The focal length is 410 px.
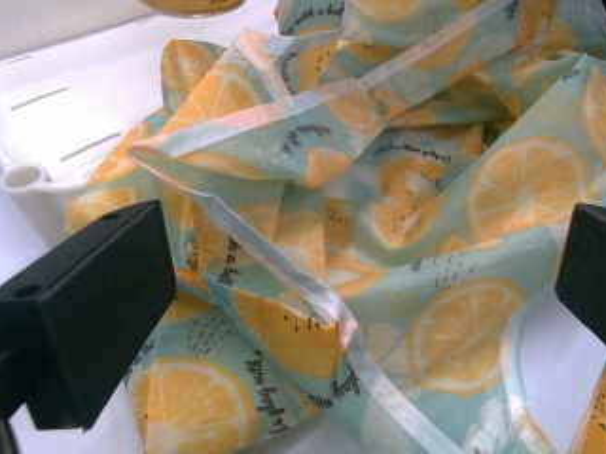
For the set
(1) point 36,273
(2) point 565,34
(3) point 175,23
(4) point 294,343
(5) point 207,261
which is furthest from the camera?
(3) point 175,23

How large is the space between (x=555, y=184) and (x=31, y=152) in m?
0.264

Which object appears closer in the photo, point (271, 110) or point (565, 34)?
point (271, 110)

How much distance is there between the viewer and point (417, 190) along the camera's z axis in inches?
7.98

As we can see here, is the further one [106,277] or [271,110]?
[271,110]

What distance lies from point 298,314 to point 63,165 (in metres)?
0.180

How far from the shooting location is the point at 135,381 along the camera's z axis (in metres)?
0.145

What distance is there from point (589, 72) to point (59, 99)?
0.960 feet

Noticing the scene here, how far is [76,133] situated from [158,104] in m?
0.050

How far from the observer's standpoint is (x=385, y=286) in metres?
0.143

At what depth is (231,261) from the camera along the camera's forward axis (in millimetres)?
140

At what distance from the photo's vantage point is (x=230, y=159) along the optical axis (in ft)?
0.428

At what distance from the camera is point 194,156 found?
12.5cm

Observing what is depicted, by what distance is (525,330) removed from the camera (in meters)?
0.171

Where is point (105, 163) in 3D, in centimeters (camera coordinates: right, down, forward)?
(-7.8, -2.5, 17.0)

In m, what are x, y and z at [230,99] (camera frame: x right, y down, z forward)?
(-0.024, -0.043, 0.141)

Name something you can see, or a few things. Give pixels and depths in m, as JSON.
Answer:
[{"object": "pale strap", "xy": [315, 292], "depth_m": 0.116}]

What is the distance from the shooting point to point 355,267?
0.578 ft
